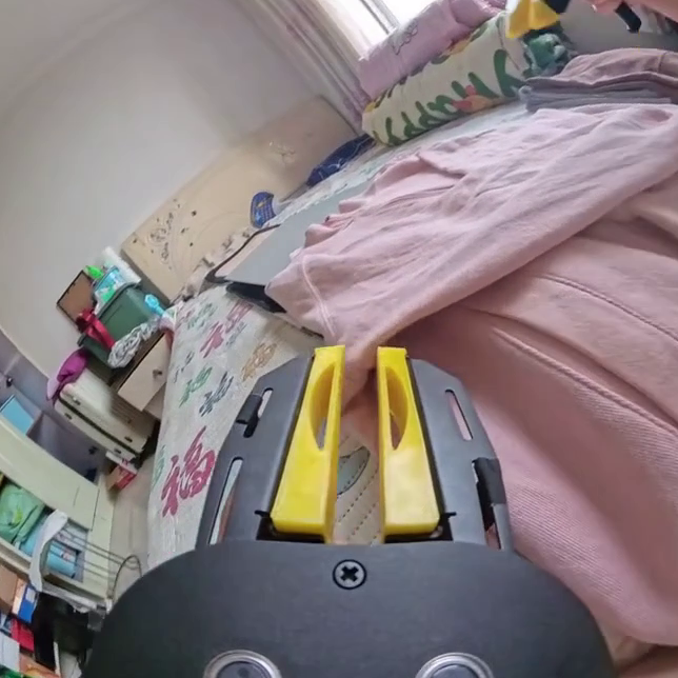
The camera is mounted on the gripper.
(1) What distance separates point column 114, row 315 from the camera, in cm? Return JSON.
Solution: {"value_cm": 182.7}
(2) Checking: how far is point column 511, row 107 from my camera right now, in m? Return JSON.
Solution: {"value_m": 0.746}
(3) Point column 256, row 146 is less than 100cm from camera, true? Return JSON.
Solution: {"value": false}
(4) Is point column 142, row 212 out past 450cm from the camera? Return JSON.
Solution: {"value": false}
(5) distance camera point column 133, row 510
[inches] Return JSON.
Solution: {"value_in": 67.6}
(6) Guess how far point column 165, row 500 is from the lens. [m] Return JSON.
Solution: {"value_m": 0.367}
